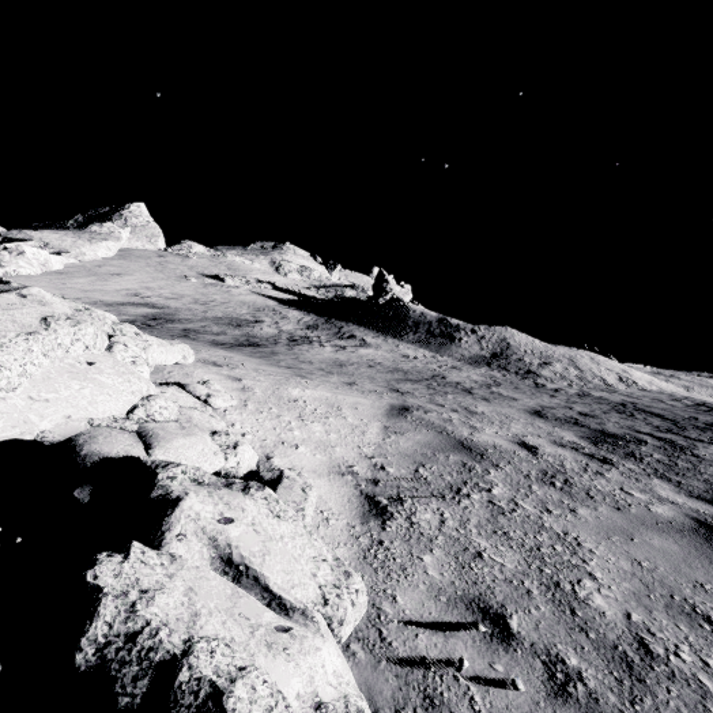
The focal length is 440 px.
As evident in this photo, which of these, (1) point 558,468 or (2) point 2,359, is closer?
(2) point 2,359

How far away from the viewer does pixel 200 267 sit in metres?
42.0

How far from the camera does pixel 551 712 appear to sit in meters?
2.07

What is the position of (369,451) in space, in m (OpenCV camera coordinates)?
(0.14, 1.07, 5.01)

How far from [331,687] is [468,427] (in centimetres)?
535

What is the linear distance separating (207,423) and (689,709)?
126 inches

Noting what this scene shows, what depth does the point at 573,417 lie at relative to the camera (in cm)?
981

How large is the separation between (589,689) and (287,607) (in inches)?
60.5

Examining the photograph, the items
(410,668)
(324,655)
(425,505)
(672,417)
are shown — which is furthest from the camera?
(672,417)

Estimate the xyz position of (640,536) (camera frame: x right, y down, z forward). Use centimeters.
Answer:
(241, 153, 388)

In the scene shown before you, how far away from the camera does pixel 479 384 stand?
594 inches

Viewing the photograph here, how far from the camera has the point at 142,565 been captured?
5.66 ft

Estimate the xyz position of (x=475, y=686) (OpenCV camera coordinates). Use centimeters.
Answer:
(56, 156, 215)

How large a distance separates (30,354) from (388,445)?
12.5 ft

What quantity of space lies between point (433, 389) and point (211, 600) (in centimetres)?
991

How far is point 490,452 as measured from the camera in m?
5.60

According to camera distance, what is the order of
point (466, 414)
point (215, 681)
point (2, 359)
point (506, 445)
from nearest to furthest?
1. point (215, 681)
2. point (2, 359)
3. point (506, 445)
4. point (466, 414)

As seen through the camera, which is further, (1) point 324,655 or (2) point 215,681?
(1) point 324,655

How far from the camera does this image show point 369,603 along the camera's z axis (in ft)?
8.53

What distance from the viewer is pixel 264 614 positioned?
179 cm

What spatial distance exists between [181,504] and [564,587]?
254cm

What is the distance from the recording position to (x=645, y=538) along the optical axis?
12.7 ft

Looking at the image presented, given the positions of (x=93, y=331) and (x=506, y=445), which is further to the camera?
(x=506, y=445)
